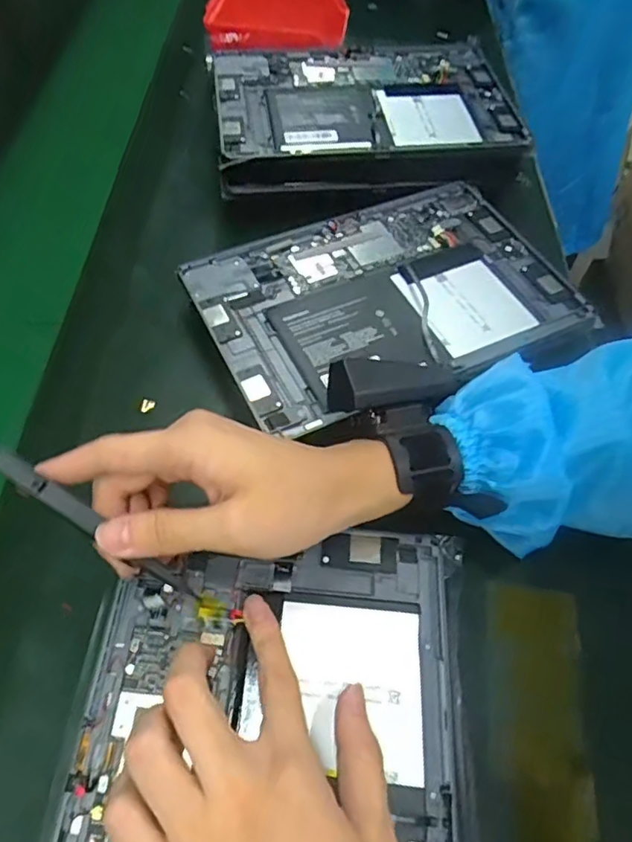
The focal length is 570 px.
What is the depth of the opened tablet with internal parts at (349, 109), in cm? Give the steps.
Edge pixels: (218, 133), (521, 119)
Physical size ~ 27.0 cm
Size in pixels = sqrt((521 - 218)**2 + (133 - 119)**2) = 303 px
Distance = focal length * physical size / size in pixels = 570 * 27.0 / 303 = 50.8 cm
